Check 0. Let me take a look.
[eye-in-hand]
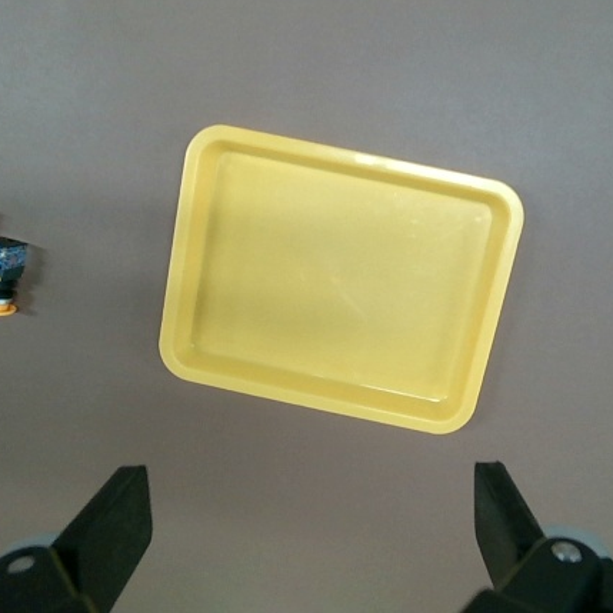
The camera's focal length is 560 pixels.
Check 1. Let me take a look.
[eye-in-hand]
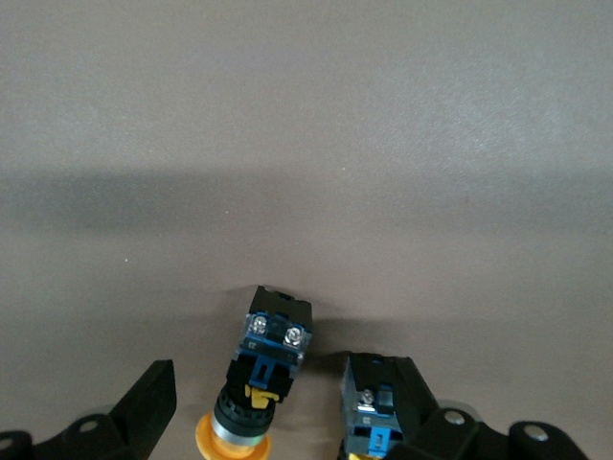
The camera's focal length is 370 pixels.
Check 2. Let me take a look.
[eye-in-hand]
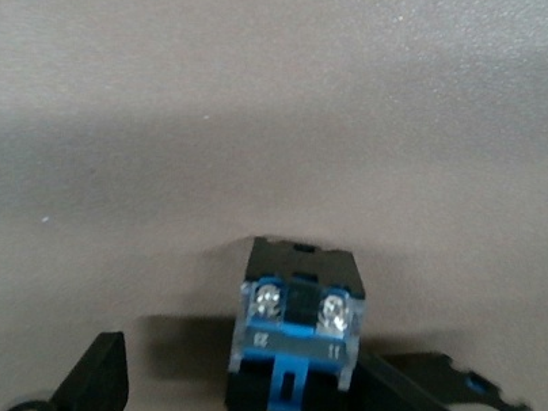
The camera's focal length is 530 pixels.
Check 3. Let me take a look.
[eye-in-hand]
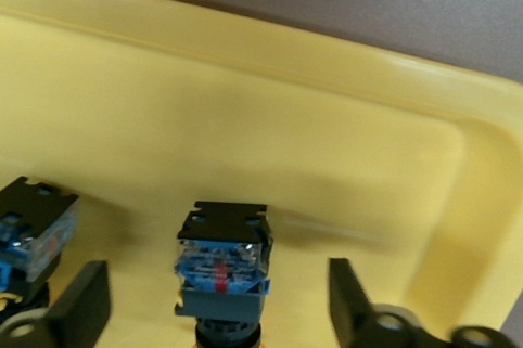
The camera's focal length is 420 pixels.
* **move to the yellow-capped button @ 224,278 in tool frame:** 2 mm right, then 0 mm down, then 2 mm back
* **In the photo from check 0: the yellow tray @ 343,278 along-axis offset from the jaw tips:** 415 mm
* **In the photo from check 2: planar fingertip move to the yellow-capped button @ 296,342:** 14 mm right, then 23 mm up
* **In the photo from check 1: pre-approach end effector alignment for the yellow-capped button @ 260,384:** 10 mm left, then 3 mm down
